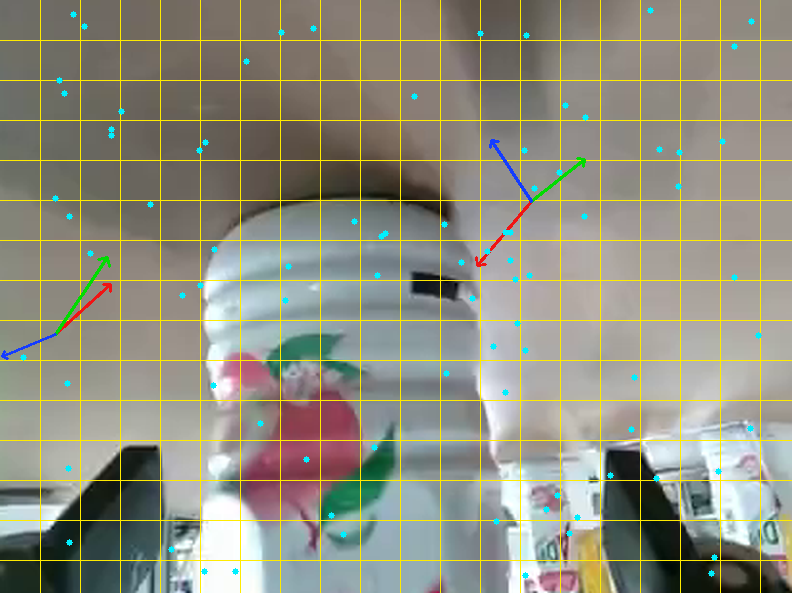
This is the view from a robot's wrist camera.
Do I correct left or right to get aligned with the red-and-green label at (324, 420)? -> left
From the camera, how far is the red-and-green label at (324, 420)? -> around 14.3 cm
